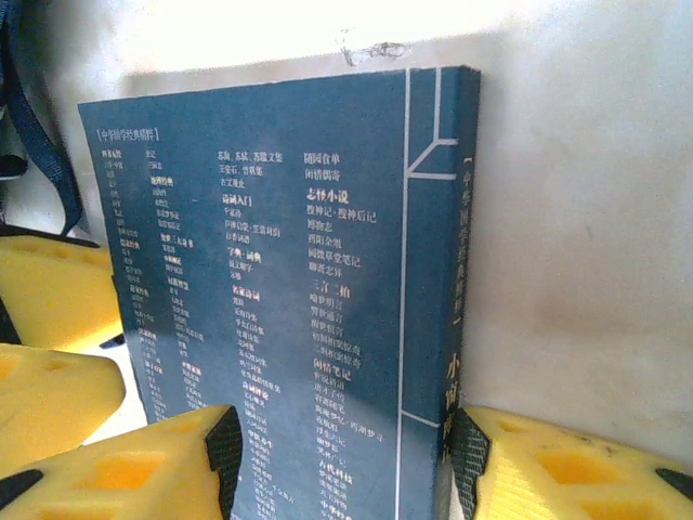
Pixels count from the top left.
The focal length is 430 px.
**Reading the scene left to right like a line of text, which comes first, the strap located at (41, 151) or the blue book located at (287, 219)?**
the strap

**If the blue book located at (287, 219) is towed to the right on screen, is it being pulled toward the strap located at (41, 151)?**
no

